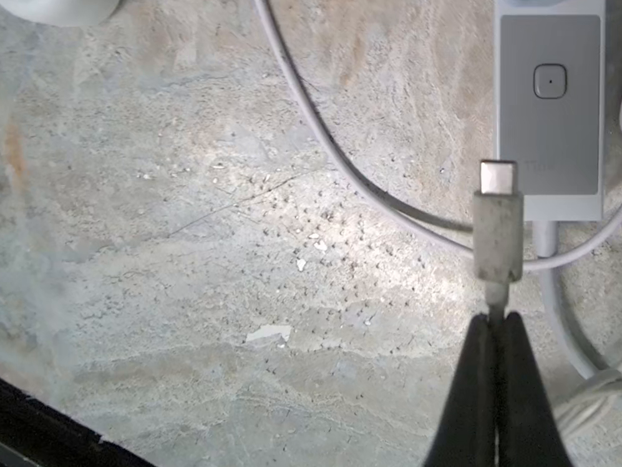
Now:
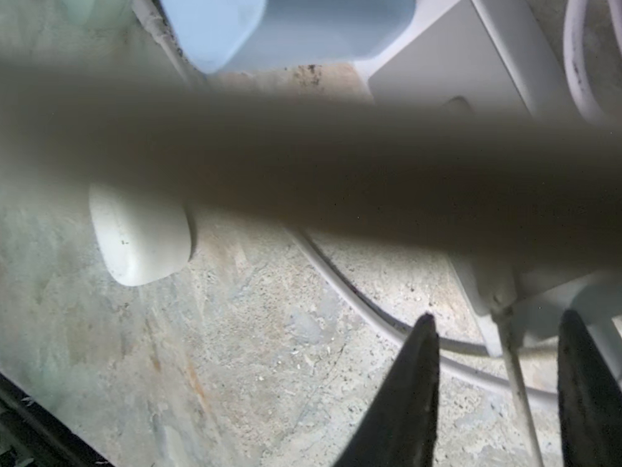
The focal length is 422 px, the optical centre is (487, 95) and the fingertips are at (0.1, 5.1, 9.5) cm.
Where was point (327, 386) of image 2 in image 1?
[246, 206]
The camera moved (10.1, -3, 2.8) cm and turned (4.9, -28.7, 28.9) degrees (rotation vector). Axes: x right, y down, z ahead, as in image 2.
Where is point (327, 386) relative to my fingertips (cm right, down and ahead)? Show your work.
Same point in image 1: (246, 206)
Lens distortion: small
With the camera's turn undone = (246, 206) rotated by (-4.9, 28.7, -28.9) degrees = (551, 277)
Shift in x = 551 − 327 = 224 px
Pixels from centre = 551 − 487 = 64 px
Depth = (focal length × move right − pixels from centre × move ahead) ÷ shift = (422 × 10.1 − 64 × 2.8) ÷ 224 = (4262.2 − 179.2) ÷ 224 = 4083 ÷ 224 = 18.2 cm
Right of the camera ≈ -7.0 cm
Down from the camera ≈ 11.7 cm
From the fingertips = (right, down, depth) − fingertips = (-7.0, 11.7, 18.2) − (0.1, 5.1, 9.5) = (-7.1, 6.6, 8.7) cm
Would the fingertips close on that exact spot? no
